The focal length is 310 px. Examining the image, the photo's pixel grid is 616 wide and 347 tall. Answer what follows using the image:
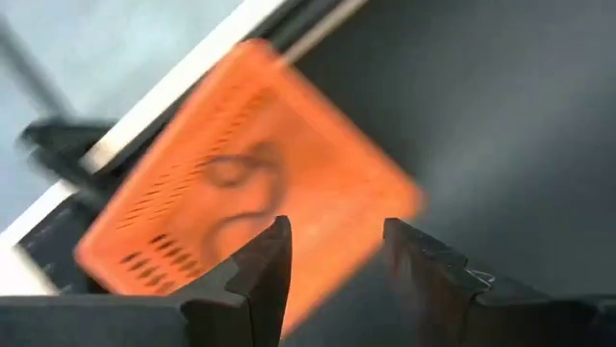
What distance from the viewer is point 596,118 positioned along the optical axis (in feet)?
0.61

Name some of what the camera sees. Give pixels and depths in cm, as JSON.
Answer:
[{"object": "orange basket", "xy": [241, 193], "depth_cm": 21.7}]

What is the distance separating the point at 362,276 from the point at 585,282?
14.3 centimetres

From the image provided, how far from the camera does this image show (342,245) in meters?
0.21

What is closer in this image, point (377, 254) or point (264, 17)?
point (264, 17)

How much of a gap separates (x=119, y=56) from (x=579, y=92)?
309 mm

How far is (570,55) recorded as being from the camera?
18.2cm

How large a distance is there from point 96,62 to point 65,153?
0.08 meters

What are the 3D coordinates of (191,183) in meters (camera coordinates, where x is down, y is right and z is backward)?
(0.005, -0.083, -0.217)

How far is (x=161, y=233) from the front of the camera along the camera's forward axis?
229 mm

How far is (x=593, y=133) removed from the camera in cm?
18.6

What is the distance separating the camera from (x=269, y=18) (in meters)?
0.18

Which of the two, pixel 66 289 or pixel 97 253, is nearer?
pixel 97 253

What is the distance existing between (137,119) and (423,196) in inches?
7.74

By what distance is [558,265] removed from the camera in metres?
0.20

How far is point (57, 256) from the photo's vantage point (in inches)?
8.63

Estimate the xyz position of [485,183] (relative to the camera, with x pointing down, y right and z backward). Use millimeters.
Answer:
(4, 112, -199)
